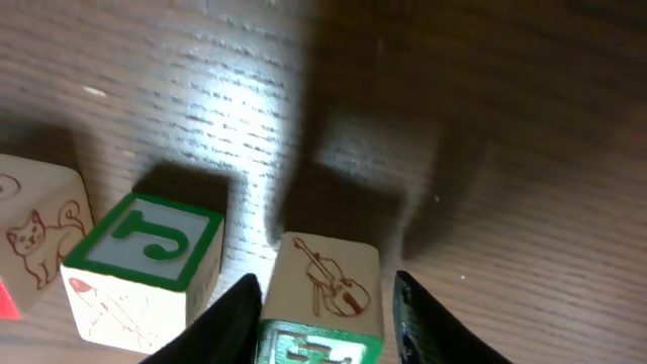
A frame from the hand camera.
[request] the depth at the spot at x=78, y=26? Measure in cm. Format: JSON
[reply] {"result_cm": 7.4}
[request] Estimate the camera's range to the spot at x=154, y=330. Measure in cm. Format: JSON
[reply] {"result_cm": 8.3}
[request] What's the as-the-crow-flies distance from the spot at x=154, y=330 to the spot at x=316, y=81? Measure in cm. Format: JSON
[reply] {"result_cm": 7.4}
